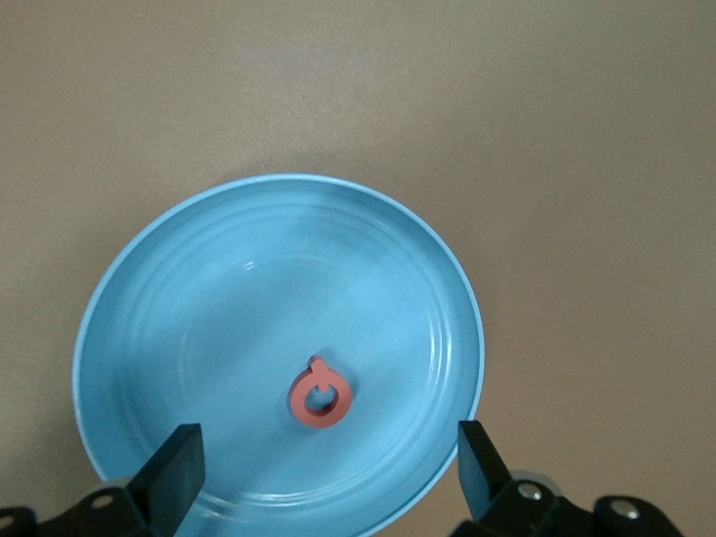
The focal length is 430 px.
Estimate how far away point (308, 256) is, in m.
0.224
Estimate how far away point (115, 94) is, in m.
0.198
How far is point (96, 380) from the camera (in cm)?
19.5
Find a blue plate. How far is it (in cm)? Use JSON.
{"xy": [266, 273], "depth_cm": 22.1}
